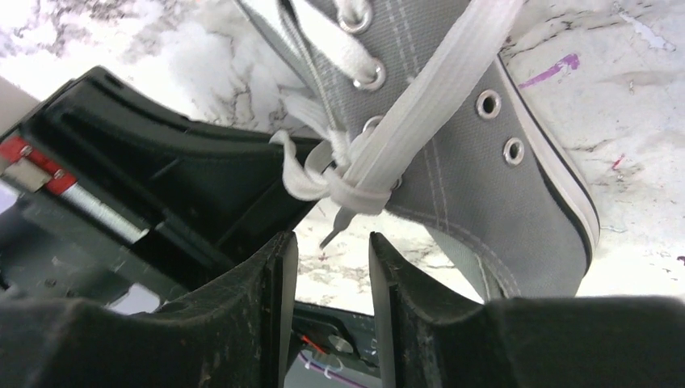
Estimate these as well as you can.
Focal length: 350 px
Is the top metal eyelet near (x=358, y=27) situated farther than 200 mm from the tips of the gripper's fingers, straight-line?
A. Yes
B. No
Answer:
B.
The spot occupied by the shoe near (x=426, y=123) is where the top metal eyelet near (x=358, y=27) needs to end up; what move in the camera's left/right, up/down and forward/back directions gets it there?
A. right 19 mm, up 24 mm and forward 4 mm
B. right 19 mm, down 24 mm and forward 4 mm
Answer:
B.
